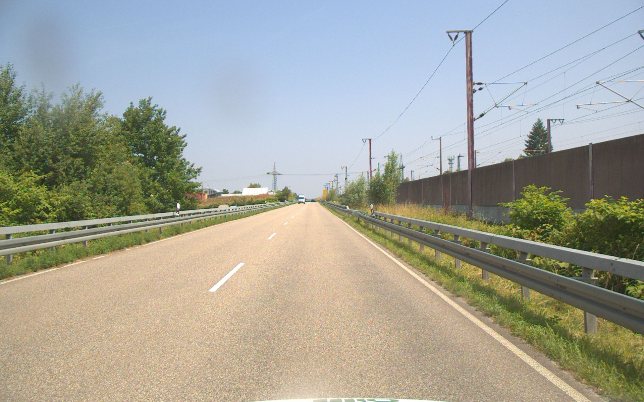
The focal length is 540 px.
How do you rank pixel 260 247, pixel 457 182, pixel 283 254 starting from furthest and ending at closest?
pixel 457 182 → pixel 260 247 → pixel 283 254

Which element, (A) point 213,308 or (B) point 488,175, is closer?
(A) point 213,308

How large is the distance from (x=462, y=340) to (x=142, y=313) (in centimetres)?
420

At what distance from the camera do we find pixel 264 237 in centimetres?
2193

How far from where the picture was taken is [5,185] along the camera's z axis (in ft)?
59.6

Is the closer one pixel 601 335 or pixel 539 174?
pixel 601 335

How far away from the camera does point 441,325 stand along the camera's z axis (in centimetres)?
678

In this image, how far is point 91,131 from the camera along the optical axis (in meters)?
22.2

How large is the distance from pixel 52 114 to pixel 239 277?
53.0ft

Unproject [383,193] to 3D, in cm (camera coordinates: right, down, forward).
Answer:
(540, -35, 5158)

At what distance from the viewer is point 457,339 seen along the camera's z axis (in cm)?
619

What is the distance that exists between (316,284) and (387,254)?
19.3ft

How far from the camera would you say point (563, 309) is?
26.2ft

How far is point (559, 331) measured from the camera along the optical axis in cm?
593

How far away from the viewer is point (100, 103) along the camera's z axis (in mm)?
22557

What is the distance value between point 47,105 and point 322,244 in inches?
505

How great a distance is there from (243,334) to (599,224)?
8243 mm

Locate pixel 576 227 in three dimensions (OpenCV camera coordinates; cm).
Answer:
(555, 63, 1206)

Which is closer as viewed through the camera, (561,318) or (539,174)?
(561,318)

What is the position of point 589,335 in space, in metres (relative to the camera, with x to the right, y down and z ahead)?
(2.86, 1.44, 5.91)

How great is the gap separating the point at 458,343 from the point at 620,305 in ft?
5.38

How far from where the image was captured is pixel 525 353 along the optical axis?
18.0 feet

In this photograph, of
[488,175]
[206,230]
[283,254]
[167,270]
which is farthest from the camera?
[488,175]
